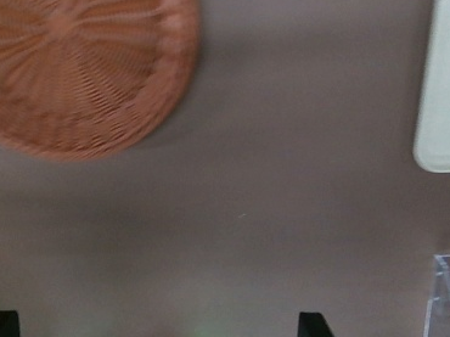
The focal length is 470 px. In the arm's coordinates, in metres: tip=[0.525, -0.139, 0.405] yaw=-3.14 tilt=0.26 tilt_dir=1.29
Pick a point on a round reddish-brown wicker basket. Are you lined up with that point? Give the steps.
Round reddish-brown wicker basket: at (52, 4)
Going straight down, the gripper lands at: (211, 69)
Gap right in the image: about -0.171 m
Gap up in the image: about 0.072 m
Image right, in the arm's axes = (cos(yaw), sin(yaw)) = (cos(-3.14), sin(-3.14)) = (-1.000, -0.002)
Image up, in the arm's axes = (-sin(yaw), cos(yaw)) = (0.002, -1.000)
Move = gap right * image right + gap up * image up = -0.171 * (-1.000, -0.002) + 0.072 * (0.002, -1.000) = (0.171, -0.072) m
New position = tip + move = (0.525, -0.139) + (0.171, -0.072) = (0.696, -0.211) m
Length of the move = sqrt(0.171^2 + (-0.072)^2) = 0.186 m
Lined up (within 0.02 m)? 0.186 >= 0.02, so no
